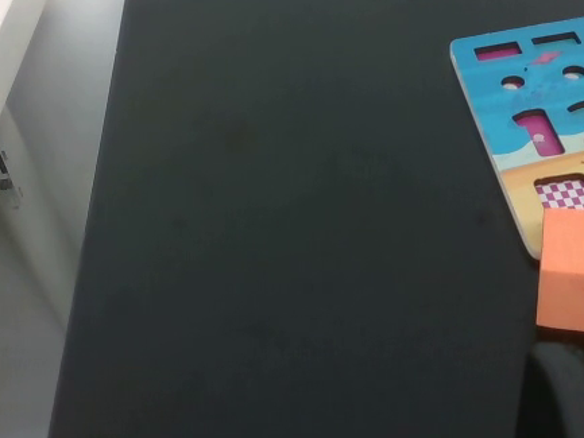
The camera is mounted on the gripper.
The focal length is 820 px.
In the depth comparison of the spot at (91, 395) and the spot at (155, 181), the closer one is the spot at (91, 395).
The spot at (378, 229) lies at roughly 43.2 cm from the camera.
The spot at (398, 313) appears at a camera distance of 39.4 cm.
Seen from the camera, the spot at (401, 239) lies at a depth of 42.5 cm.
